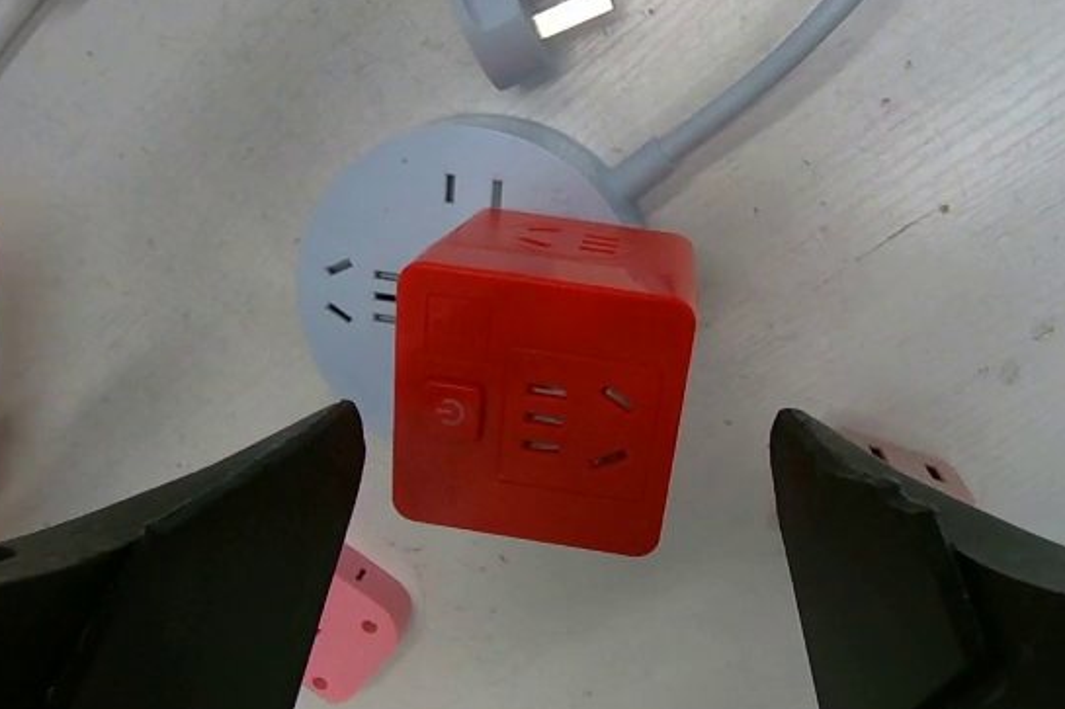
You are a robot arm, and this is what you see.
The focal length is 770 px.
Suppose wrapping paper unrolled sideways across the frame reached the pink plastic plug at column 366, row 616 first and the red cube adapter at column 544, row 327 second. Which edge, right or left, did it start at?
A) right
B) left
B) left
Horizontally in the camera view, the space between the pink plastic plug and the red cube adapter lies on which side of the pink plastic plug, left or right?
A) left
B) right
B) right
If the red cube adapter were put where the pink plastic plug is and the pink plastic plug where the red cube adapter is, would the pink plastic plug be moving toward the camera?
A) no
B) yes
B) yes
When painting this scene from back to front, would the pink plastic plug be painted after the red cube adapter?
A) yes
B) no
B) no
